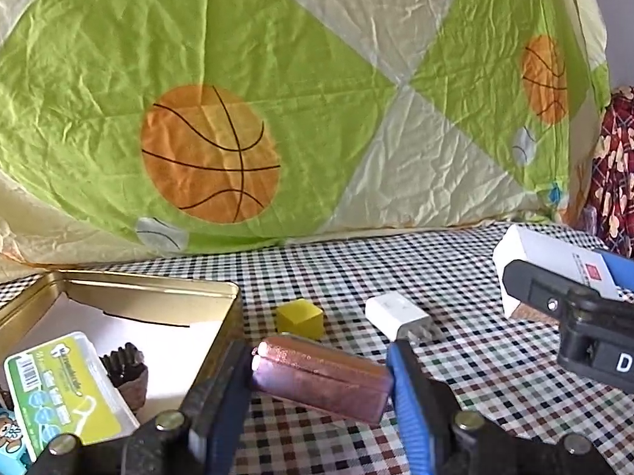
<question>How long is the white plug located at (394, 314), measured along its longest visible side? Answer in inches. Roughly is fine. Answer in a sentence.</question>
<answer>The estimate for the length of the white plug located at (394, 314) is 2 inches.</answer>
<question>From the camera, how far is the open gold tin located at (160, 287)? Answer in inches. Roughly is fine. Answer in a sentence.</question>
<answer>The open gold tin located at (160, 287) lies at roughly 11 inches from the camera.</answer>
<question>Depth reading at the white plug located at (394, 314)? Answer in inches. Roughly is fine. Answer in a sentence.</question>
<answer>The white plug located at (394, 314) has a depth from the camera of 12 inches.</answer>
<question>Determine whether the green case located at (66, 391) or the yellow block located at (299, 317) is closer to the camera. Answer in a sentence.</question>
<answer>When the green case located at (66, 391) and the yellow block located at (299, 317) are compared by distance to the camera, the closer is the green case.</answer>
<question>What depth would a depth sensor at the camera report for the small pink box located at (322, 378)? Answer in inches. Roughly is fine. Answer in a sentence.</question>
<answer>From the lens, the small pink box located at (322, 378) is about 4 inches away.</answer>
